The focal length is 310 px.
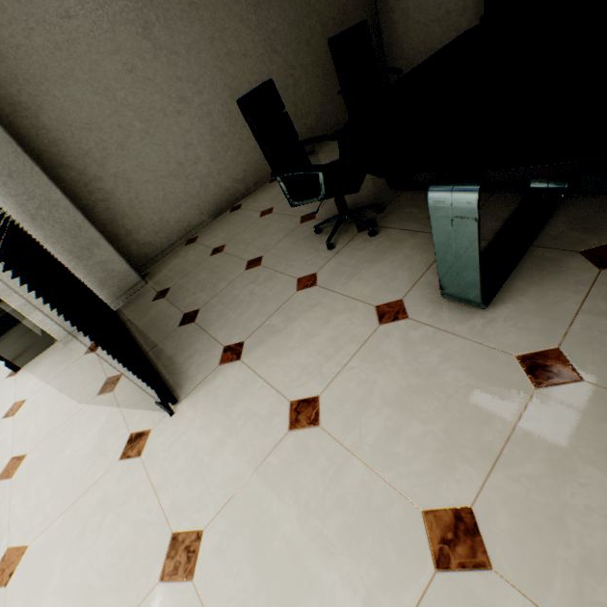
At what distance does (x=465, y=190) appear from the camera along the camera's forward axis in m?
1.17

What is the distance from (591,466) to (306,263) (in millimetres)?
1954

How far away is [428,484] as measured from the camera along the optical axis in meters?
1.12

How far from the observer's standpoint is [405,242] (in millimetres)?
2207

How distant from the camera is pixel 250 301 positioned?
242cm

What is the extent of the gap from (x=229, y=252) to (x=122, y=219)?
54.5 inches

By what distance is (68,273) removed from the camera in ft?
8.91

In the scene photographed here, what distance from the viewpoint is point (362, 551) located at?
106 centimetres

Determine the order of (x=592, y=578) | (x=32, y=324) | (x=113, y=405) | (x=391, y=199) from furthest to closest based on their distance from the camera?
1. (x=32, y=324)
2. (x=391, y=199)
3. (x=113, y=405)
4. (x=592, y=578)

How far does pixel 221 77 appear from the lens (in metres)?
3.75

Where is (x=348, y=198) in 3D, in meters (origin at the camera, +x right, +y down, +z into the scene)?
(0.45, -1.04, 3.07)

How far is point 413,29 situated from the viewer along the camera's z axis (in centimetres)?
477

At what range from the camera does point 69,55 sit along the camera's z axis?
2.87 m

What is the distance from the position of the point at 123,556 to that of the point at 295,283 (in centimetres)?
177

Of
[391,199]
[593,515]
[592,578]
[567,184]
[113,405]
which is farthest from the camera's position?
[391,199]

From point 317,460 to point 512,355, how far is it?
96cm

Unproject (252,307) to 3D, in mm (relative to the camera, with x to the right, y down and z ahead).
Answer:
(-385, 32, 2346)

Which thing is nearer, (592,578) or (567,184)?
(592,578)

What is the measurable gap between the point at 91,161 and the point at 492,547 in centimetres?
419

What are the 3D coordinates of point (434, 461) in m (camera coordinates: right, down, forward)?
(0.49, 0.60, 1.17)

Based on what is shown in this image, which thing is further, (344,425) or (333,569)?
(344,425)

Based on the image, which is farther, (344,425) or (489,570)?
(344,425)

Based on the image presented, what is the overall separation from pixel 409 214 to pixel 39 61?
3.53 meters
